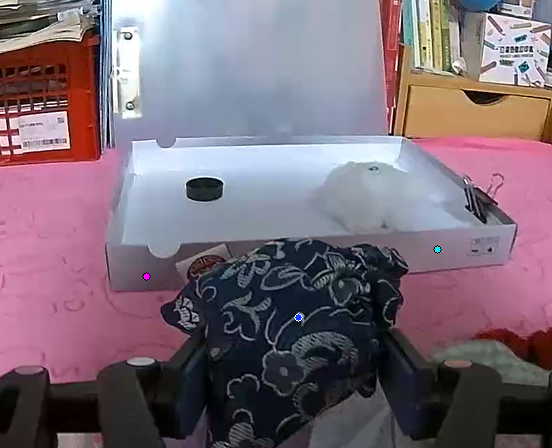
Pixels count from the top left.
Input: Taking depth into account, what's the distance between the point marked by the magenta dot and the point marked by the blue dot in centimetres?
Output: Just about 20.4 centimeters.
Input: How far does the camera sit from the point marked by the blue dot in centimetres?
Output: Depth: 13.1 centimeters.
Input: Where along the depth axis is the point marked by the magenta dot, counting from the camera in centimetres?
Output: 31.5 centimeters, roughly.
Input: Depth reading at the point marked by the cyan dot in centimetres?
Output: The depth is 34.8 centimeters.
